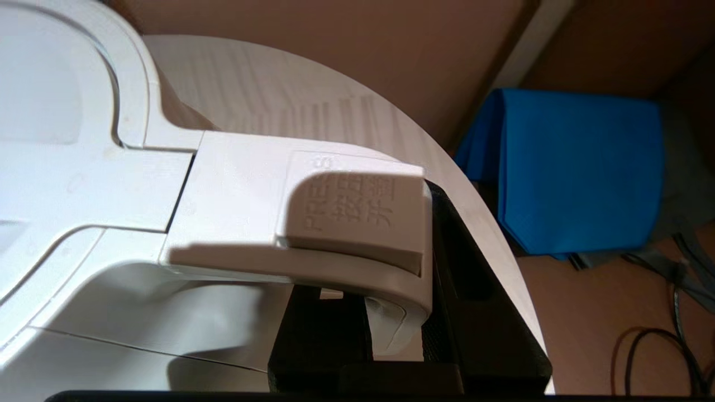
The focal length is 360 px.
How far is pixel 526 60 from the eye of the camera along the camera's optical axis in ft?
1.820

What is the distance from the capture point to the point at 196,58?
0.349m

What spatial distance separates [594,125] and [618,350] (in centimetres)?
33.1

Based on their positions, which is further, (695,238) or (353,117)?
(695,238)

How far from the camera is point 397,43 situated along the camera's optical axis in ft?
1.610

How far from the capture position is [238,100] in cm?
32.7

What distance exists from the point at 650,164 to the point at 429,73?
15.00 inches

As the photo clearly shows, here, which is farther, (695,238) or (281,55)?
(695,238)

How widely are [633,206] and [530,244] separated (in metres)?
0.196

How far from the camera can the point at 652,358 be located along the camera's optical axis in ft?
1.662

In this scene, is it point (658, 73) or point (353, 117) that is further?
point (658, 73)

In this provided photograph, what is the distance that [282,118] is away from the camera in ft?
1.048

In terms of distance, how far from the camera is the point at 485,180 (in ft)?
2.020

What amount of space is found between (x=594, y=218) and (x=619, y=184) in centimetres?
7.0

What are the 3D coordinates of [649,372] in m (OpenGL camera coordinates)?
(0.406, -0.238, -0.496)

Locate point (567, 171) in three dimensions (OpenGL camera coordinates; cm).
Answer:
(30.6, 4.4, -52.3)

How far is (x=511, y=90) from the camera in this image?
511mm

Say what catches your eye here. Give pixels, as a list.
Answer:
- kettle (111,184)
